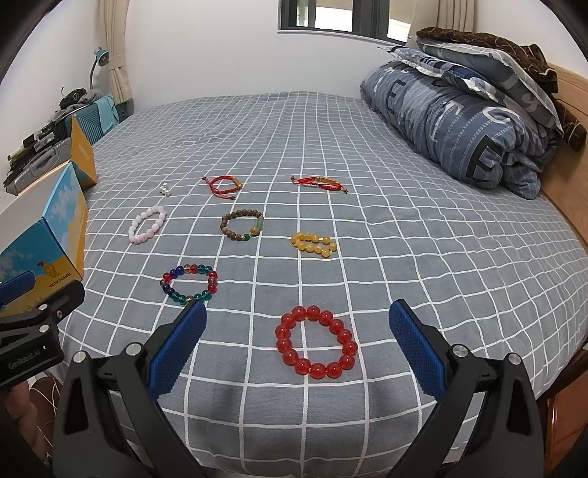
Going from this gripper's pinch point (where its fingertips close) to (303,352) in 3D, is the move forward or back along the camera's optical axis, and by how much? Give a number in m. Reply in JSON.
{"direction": "forward", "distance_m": 0.050}

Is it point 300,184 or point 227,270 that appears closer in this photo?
point 227,270

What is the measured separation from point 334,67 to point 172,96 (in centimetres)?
93.4

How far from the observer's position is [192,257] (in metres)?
0.252

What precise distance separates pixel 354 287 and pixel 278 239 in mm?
111

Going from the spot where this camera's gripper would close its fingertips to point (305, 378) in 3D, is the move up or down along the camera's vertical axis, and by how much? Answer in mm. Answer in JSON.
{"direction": "down", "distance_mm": 76}

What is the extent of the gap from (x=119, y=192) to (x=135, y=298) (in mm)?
323

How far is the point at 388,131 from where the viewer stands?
78.2cm

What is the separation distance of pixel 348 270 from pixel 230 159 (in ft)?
1.302

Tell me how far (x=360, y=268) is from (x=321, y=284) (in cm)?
5.1

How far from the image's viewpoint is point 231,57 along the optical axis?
0.868m

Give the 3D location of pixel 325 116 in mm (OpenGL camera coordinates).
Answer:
(106, 510, -833)

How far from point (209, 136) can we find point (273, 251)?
0.585 meters

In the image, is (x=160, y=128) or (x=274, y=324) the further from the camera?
(x=160, y=128)

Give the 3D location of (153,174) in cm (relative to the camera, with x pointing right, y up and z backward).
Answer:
(-34.6, 15.4, -43.8)

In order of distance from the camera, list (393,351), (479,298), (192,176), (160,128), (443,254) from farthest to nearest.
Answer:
(160,128), (192,176), (443,254), (479,298), (393,351)

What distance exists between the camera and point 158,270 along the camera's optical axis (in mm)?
232

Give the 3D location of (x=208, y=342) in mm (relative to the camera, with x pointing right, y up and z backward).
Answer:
(-82, -92, -177)

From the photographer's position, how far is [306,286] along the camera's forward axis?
0.770 ft

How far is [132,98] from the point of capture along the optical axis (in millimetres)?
929

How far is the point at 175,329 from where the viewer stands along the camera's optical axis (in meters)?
0.078

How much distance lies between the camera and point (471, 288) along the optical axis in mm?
220

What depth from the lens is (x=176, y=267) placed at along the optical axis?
9.46 inches

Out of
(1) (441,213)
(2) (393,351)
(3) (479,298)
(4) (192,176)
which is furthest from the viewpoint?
(4) (192,176)

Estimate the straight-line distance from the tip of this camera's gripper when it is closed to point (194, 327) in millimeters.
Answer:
63

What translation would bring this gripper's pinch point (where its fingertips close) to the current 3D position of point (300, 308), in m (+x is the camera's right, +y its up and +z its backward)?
(0.000, -0.030, -0.082)
